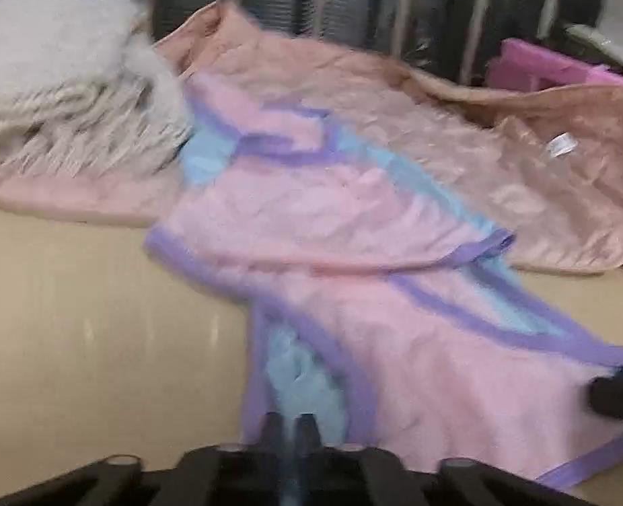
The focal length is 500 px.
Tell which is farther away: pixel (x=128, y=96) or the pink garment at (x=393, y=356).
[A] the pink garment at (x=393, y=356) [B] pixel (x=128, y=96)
B

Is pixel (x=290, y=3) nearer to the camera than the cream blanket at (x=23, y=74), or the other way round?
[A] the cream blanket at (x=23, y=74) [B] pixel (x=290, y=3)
A

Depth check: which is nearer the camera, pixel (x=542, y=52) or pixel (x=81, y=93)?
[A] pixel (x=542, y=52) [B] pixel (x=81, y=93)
B

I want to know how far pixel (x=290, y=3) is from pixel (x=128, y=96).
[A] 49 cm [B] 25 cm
A

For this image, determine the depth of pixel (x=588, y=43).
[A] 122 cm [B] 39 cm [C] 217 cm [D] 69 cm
D

